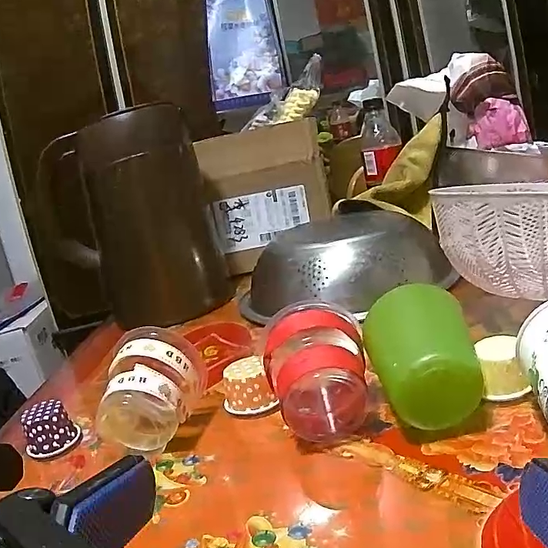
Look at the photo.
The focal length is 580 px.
Query: Does the width of the green cup fall short of 1 in? (yes/no)
Result: No
Query: Camera stays still; the green cup moves. Right or left to be horizontally centred?
Result: Left
